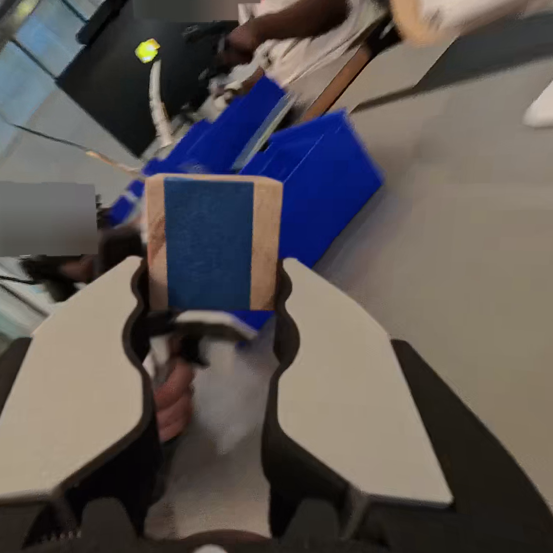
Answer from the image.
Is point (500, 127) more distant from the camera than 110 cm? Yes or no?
no
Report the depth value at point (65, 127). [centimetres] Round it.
447 cm
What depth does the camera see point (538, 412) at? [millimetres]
242 mm
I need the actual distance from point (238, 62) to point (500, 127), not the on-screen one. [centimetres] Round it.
98 cm
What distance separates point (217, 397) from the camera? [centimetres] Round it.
46 cm
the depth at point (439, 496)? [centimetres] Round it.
7 cm
